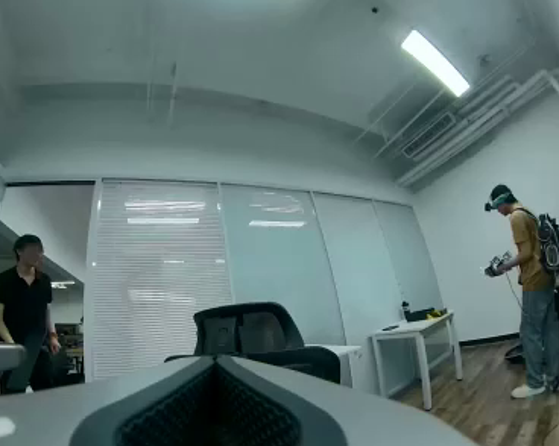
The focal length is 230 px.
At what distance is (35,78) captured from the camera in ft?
4.117

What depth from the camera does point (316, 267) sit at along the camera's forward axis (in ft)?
7.290

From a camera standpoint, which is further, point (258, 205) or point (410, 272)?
point (410, 272)

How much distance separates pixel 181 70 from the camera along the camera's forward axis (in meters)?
1.916

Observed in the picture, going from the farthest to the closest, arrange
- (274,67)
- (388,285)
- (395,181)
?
(395,181) → (388,285) → (274,67)

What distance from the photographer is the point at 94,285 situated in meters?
1.236

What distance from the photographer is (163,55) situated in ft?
5.647

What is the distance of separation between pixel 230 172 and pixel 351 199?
5.123 ft

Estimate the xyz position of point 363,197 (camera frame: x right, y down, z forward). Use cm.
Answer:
(110.4, -33.3, 306.2)

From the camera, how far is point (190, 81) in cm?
204.7

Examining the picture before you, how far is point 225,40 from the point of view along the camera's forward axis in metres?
1.803

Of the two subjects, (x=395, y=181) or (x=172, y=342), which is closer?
(x=172, y=342)

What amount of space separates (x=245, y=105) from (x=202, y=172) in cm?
122.7

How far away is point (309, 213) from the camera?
2.485m

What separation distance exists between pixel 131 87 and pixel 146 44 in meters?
0.597

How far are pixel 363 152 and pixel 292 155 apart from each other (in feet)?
4.852

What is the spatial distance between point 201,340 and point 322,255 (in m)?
1.808

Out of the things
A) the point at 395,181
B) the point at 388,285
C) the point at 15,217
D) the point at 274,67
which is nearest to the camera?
the point at 15,217

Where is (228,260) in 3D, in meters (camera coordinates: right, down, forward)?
(-0.412, 0.305, 1.838)

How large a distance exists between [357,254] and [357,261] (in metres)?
0.092

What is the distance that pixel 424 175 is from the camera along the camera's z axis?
3.655m

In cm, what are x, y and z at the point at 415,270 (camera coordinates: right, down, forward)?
(185.9, 59.6, 299.7)

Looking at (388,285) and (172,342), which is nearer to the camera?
(172,342)
